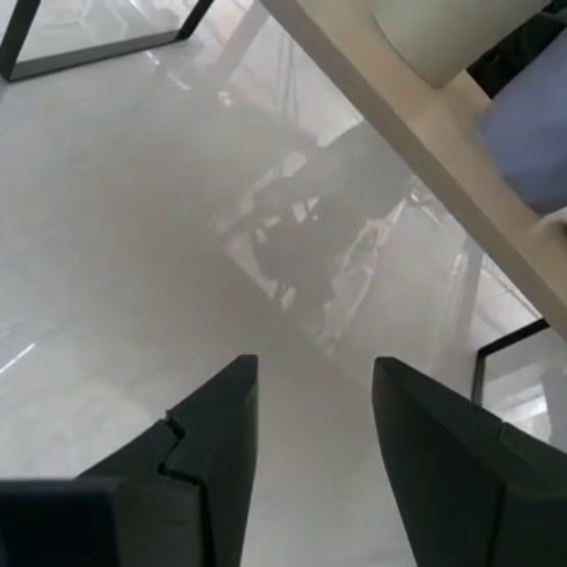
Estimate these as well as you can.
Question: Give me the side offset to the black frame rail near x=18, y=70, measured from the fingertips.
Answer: Should be 14.5 centimetres left.

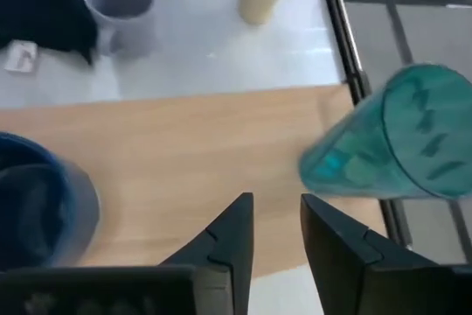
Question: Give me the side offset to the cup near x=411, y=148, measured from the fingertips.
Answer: Should be 11.5 centimetres right.

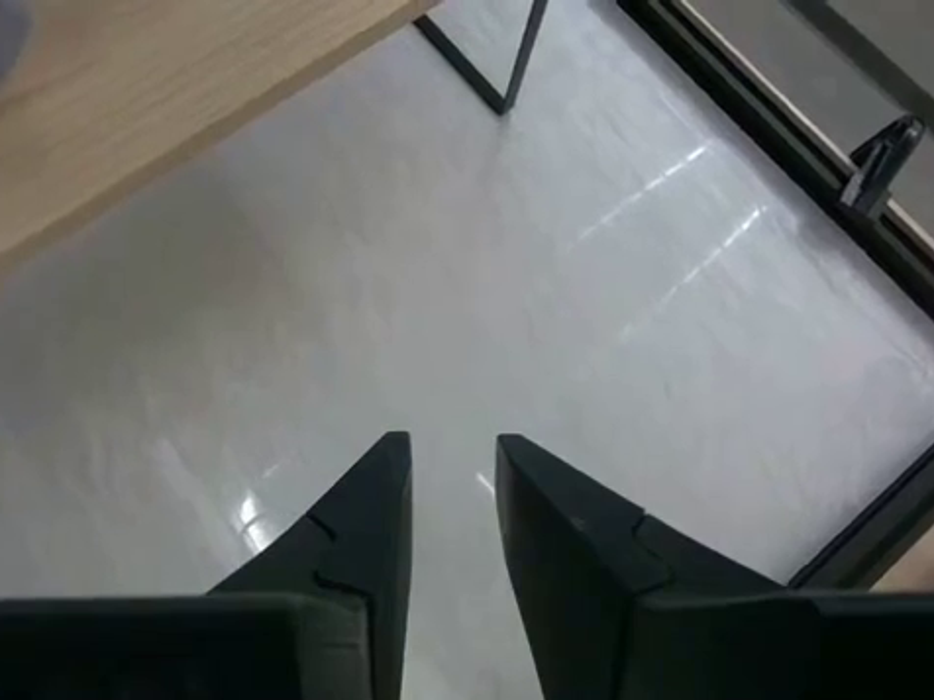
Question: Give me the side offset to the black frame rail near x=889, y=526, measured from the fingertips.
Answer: Should be 25.0 centimetres right.

